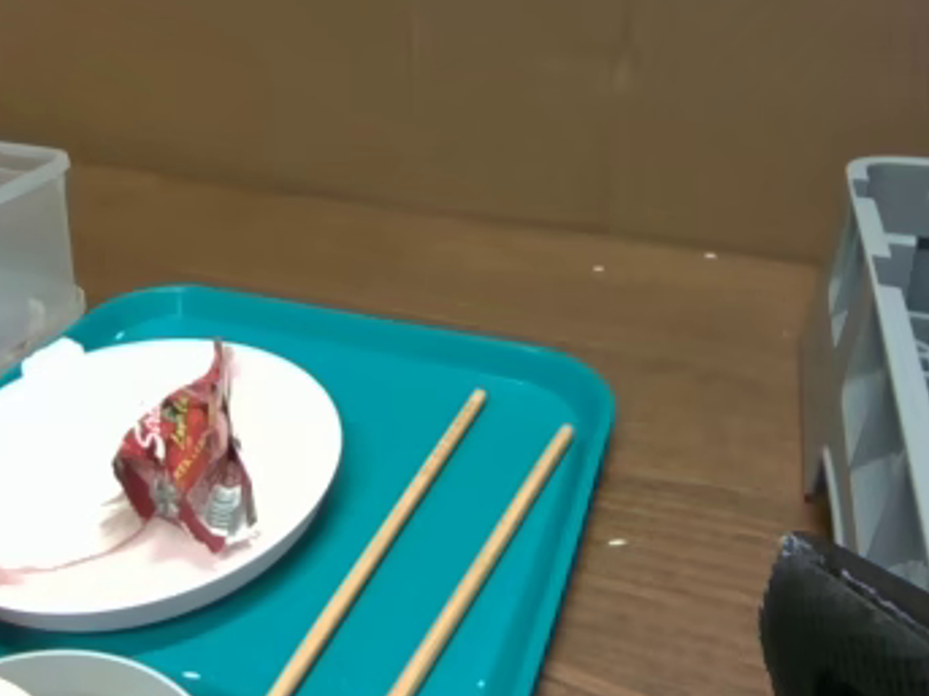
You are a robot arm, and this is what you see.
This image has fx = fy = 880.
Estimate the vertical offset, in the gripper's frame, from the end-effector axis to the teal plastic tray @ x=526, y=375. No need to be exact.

down: 17 cm

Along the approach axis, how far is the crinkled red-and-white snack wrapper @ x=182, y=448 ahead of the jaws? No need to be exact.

approx. 21 cm

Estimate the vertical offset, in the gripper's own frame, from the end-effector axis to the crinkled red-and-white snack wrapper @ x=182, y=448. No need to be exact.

down: 14 cm

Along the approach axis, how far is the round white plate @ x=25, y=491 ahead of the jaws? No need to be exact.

approx. 24 cm

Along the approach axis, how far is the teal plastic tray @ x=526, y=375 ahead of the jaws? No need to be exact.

approx. 31 cm

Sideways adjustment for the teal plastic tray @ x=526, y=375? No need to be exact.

right: 9 cm

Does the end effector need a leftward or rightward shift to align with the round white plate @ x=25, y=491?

left

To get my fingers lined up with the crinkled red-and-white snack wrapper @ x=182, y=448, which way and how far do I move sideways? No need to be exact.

left: 6 cm

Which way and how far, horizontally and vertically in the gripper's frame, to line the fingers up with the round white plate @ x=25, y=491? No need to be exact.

left: 14 cm and down: 19 cm

